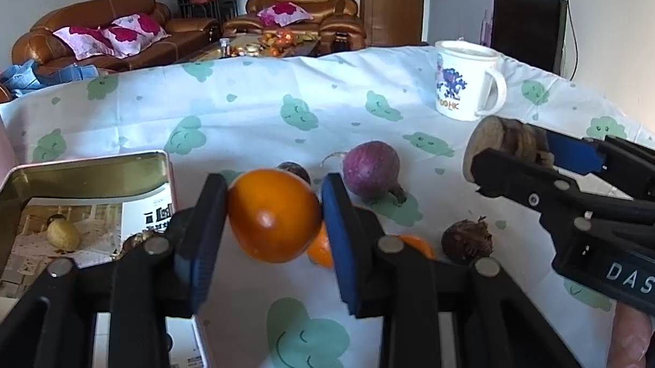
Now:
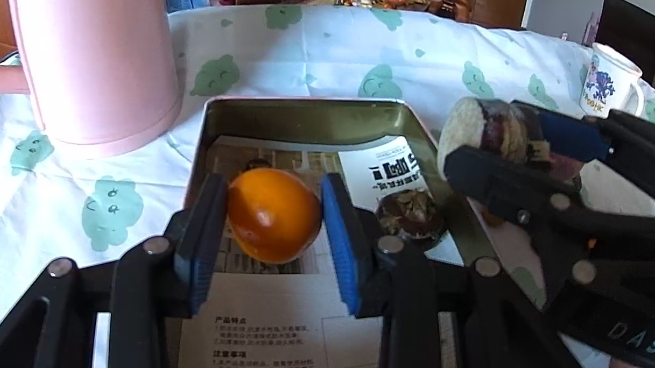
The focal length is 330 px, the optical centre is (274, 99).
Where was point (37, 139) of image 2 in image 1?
out of view
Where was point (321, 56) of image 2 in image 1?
[132, 118]
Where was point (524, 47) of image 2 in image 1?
[358, 65]
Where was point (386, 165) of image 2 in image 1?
[159, 210]
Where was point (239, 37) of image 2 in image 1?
[65, 112]
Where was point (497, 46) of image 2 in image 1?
[323, 72]
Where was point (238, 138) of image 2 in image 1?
[44, 198]
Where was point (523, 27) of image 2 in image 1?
[423, 40]
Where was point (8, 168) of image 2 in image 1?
out of view
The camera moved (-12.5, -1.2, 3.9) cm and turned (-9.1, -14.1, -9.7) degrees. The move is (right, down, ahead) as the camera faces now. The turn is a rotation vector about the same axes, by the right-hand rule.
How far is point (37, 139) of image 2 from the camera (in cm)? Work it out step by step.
Same point in image 1: out of view, so can't triangulate
Estimated depth ≈ 24.6 cm
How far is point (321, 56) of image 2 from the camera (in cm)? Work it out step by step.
Same point in image 1: (132, 118)
Lens distortion: too large to triangulate
Estimated depth ≈ 36.3 cm
